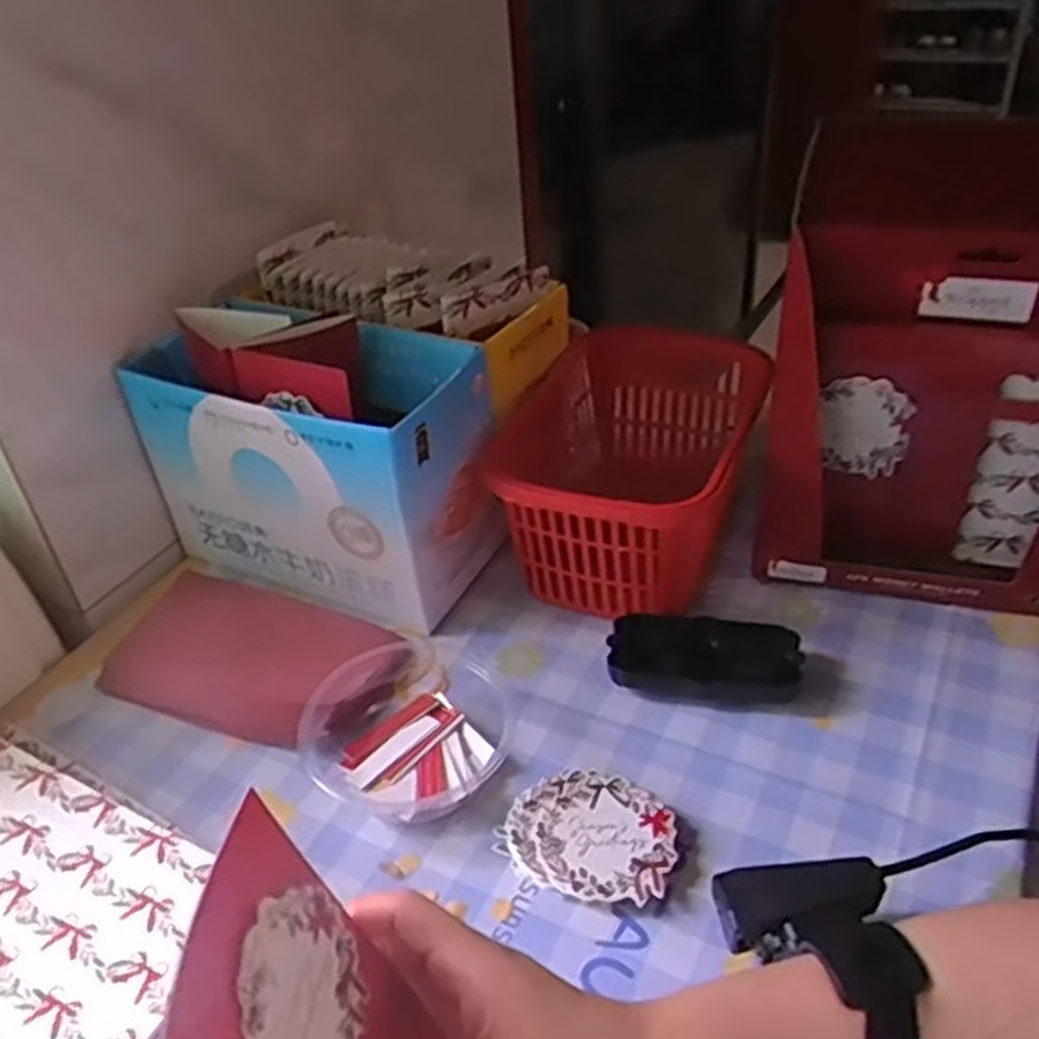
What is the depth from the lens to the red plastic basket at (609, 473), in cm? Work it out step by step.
Edges: (615, 327), (615, 618)
Real size across the view ~ 20.6 cm
Apparent size = 618 - 327 = 291 px
Focal length ~ 930 px
Distance from the camera = focal length * real size / apparent size = 930 * 20.6 / 291 = 65.8 cm
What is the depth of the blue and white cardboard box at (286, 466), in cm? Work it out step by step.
Edges: (123, 401), (490, 401)
Real size across the view ~ 25.3 cm
Apparent size = 490 - 123 = 367 px
Distance from the camera = focal length * real size / apparent size = 930 * 25.3 / 367 = 64.1 cm
